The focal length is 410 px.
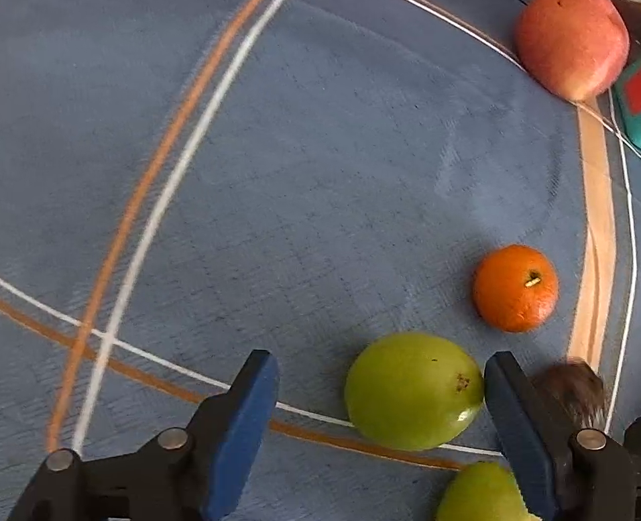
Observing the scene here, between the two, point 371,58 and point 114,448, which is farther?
point 371,58

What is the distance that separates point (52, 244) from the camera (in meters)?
0.132

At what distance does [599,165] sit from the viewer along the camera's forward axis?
0.211 meters

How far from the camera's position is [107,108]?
0.149 m

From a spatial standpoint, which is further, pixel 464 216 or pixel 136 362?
pixel 464 216

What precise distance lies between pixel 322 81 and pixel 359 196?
5.8 cm

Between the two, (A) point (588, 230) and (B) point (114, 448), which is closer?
(B) point (114, 448)

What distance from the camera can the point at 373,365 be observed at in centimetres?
12.6

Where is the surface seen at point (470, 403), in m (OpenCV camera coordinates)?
(0.044, 0.044, 0.114)

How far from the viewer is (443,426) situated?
0.376 ft

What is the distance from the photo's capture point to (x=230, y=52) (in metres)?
0.168

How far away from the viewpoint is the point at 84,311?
0.427ft

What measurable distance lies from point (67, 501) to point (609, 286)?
0.247 metres

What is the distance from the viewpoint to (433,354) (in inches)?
4.71

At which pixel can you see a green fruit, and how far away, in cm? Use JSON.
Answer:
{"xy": [412, 391], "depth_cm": 11.6}

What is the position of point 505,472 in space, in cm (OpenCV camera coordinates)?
(6.7, 8.2, 13.1)

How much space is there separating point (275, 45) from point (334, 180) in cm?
7.4

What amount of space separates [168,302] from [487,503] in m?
0.136
